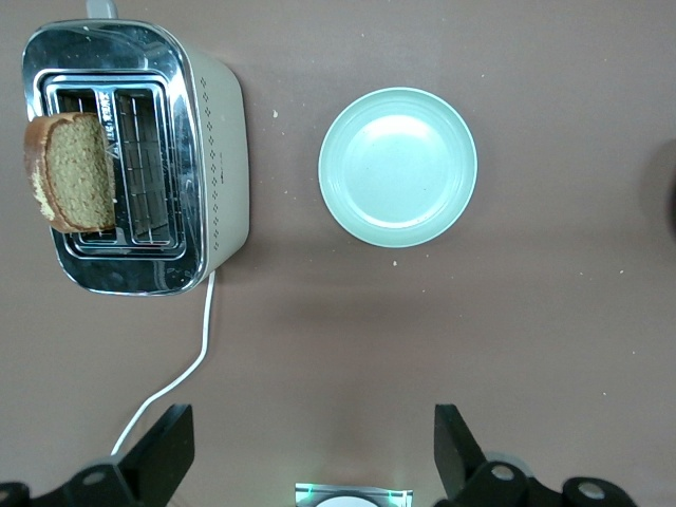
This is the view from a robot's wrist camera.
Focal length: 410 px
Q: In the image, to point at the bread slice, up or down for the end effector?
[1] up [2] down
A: 1
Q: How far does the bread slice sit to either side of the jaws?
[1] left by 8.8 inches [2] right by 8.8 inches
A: 1
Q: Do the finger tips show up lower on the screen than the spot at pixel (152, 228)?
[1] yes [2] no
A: 1
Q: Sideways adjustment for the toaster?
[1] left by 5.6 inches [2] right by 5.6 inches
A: 1
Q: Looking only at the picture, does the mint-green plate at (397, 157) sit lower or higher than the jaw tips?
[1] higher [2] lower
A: 1
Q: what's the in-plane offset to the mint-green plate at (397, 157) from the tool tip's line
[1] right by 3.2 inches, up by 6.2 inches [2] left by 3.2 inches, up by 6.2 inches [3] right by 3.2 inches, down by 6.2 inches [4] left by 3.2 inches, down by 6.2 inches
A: 1
